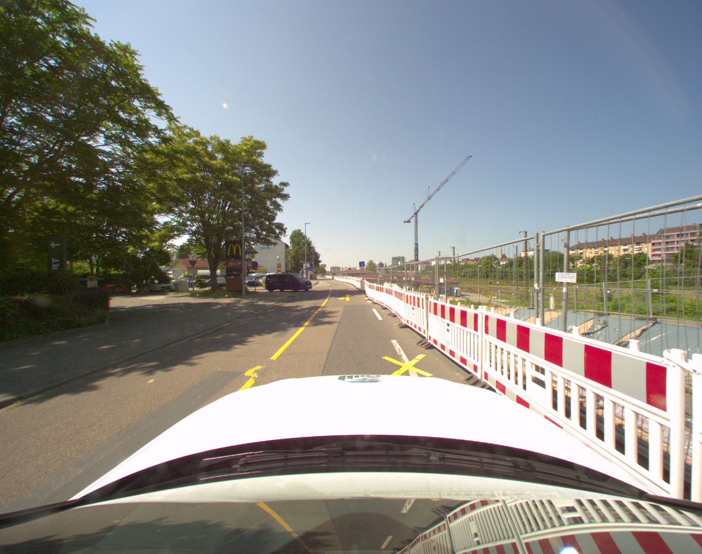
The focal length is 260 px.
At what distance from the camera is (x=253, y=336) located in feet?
23.3

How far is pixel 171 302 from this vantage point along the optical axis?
16451 mm

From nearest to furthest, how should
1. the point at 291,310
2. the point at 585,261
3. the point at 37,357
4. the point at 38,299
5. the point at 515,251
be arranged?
1. the point at 585,261
2. the point at 515,251
3. the point at 37,357
4. the point at 38,299
5. the point at 291,310

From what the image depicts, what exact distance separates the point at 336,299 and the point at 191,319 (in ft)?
30.8

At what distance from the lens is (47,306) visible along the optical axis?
691 cm

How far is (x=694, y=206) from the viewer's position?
1.77m

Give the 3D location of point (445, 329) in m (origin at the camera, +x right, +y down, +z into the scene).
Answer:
(1.63, 0.98, 4.78)

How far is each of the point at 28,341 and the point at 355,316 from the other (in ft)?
28.6

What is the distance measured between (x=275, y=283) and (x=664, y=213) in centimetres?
2866

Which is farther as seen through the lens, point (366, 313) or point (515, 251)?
point (366, 313)

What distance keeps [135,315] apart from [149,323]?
73.9 inches

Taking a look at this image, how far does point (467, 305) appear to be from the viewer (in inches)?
1359

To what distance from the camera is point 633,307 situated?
20027mm

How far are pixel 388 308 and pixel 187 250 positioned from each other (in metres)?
17.6

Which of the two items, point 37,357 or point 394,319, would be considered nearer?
point 37,357

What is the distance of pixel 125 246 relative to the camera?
428 inches

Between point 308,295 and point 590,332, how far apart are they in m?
18.4

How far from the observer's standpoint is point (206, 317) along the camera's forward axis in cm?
1069

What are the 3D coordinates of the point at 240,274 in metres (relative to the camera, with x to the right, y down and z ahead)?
(-9.07, -0.08, 20.58)

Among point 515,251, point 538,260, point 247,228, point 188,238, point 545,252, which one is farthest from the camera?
point 247,228

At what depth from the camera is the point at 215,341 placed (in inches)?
265

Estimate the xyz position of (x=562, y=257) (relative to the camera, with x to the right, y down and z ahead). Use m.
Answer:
(2.17, -0.19, 2.76)

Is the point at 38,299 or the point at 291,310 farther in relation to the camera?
the point at 291,310
